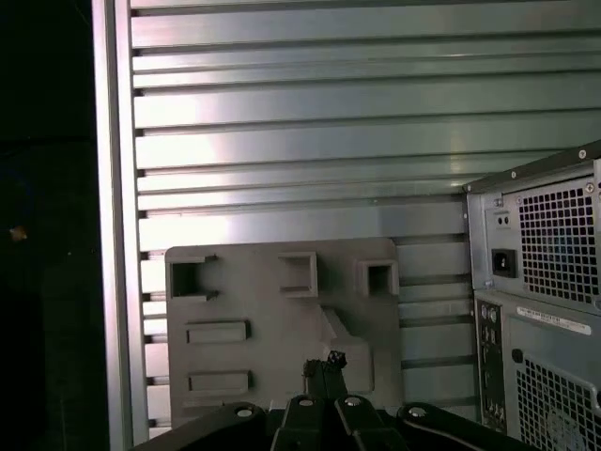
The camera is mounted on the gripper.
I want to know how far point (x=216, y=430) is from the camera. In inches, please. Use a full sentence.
Along the camera's viewing axis, point (x=216, y=430) is 3.9 inches out.
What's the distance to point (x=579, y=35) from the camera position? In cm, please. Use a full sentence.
Looking through the camera, point (x=579, y=35) is about 37.8 centimetres away.
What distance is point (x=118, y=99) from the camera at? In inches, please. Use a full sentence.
Seen from the camera, point (x=118, y=99) lies at a depth of 14.6 inches.
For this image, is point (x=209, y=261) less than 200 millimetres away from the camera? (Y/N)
N.
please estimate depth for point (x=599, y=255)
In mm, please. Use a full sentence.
Point (x=599, y=255) lies at roughly 206 millimetres from the camera.
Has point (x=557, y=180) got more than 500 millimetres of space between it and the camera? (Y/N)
N.
